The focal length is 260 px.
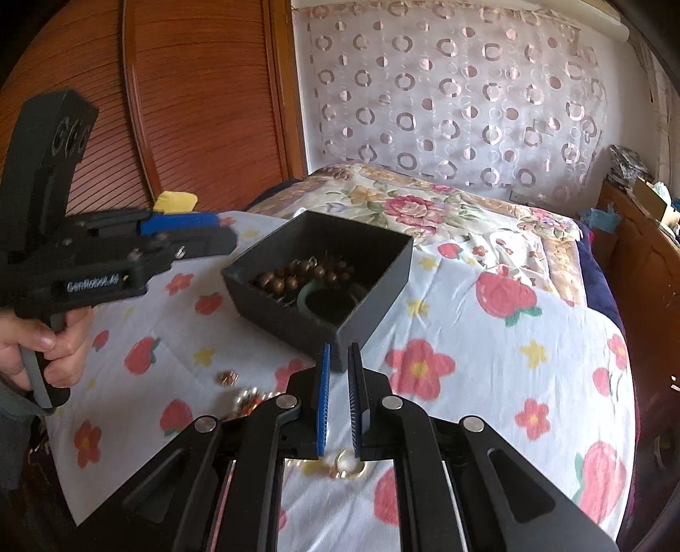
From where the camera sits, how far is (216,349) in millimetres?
221

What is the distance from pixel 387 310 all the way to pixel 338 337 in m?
0.086

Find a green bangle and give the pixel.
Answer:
(312, 291)

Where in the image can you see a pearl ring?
(347, 465)

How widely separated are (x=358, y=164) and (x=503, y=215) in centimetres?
78.4

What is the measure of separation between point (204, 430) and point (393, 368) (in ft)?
0.521

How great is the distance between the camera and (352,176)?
1.189 metres

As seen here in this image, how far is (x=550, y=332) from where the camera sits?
0.197 m

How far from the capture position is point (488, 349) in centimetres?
19.6

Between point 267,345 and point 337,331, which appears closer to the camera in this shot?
point 337,331

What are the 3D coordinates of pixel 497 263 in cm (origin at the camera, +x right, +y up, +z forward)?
(48.2, 6.9, 69.3)

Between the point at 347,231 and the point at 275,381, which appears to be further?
the point at 347,231

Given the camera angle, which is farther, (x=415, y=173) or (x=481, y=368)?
(x=415, y=173)

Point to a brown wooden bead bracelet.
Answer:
(293, 276)

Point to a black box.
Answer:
[365, 297]

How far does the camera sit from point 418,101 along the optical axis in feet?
4.805

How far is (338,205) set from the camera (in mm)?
1016

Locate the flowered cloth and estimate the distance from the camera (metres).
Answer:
(488, 382), 0.174 metres

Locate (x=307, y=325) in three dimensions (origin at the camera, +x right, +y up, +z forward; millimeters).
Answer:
(-21, -27, 173)

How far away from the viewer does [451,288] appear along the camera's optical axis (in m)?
0.257

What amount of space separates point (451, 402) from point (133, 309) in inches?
14.85

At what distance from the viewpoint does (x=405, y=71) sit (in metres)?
1.348
